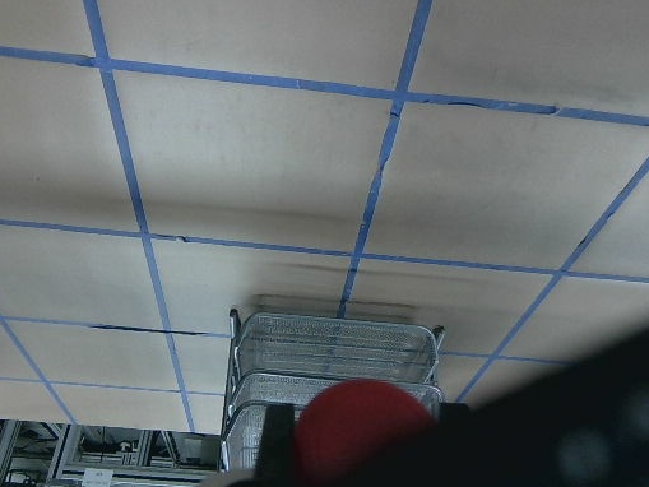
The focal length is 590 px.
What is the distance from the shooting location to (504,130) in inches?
20.06

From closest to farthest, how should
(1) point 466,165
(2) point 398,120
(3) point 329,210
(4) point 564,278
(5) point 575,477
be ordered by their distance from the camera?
(5) point 575,477
(2) point 398,120
(1) point 466,165
(3) point 329,210
(4) point 564,278

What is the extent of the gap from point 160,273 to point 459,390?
0.545 metres

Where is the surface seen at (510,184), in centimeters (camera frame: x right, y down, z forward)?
(17.8, -5.7, 56.6)

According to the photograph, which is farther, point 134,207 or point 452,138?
point 134,207

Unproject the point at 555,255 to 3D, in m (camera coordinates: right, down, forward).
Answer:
(0.257, 0.013, 0.662)

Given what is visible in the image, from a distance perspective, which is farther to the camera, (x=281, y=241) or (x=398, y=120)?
(x=281, y=241)

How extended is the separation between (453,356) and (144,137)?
0.565 metres

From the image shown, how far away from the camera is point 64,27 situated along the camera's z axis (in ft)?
1.440

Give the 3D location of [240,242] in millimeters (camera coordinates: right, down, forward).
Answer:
(-95, -1, 664)

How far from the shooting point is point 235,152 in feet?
1.786

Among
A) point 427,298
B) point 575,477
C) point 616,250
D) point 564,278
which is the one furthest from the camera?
point 427,298

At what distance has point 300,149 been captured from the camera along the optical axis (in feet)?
1.765

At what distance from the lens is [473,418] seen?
141mm

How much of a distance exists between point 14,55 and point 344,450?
0.458 metres

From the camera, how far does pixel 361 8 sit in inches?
16.44

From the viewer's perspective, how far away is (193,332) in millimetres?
854

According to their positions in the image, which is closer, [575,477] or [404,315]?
[575,477]

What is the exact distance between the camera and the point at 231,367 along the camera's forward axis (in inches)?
31.14

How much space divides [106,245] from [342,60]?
0.375 m

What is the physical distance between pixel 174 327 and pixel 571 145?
57.4 cm

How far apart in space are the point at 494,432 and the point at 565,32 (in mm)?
382

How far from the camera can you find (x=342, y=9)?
0.419 metres
